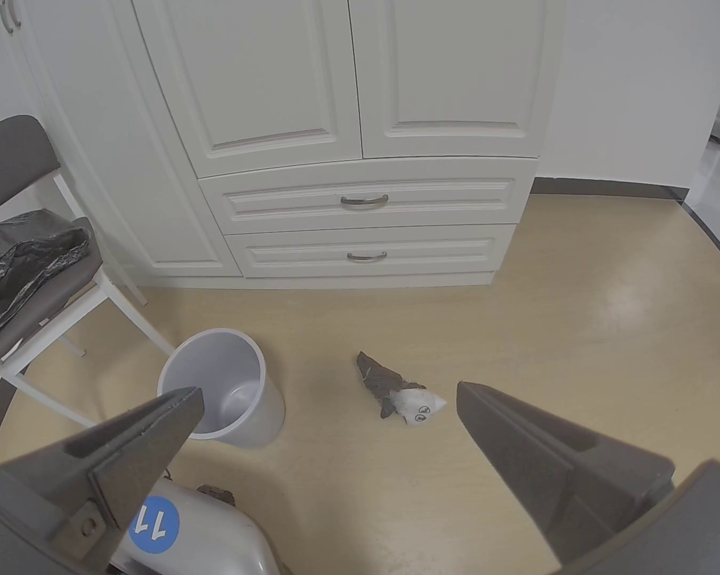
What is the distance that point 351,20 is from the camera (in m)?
0.328

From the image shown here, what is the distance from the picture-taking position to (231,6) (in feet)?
0.933

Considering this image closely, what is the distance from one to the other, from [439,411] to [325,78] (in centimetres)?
76.0

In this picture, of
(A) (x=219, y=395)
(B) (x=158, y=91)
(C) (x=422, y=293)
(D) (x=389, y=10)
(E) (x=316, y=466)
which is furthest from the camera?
(C) (x=422, y=293)

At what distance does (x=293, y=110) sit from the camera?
1.479 ft

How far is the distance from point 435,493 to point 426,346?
14.48 inches

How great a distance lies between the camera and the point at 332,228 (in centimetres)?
68.4

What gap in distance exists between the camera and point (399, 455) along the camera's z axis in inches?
23.16

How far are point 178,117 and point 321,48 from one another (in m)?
0.335

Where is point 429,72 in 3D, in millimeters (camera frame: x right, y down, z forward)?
(137, -377, 400)

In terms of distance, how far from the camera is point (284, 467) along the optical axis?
1.866ft

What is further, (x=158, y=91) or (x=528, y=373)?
(x=528, y=373)

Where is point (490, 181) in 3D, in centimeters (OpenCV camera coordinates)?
(30.2, -23.2, 57.1)

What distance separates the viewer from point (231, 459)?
57.1 cm

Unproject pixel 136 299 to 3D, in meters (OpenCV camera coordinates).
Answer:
(-0.883, 0.071, 0.883)

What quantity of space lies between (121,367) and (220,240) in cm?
57.1

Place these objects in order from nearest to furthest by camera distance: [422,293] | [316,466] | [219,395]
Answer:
[316,466] → [219,395] → [422,293]

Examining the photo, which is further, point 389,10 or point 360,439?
point 360,439

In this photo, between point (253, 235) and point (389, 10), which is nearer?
point (389, 10)

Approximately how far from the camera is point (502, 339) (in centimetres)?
75.8

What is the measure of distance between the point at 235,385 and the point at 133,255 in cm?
60.6

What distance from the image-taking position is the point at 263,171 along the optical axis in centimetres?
55.2

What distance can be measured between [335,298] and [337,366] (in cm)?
23.3
